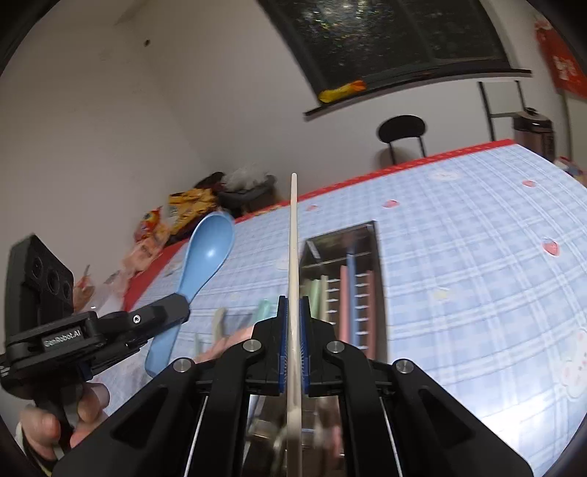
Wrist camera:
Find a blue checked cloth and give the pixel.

(477, 275)

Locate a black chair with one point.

(402, 132)

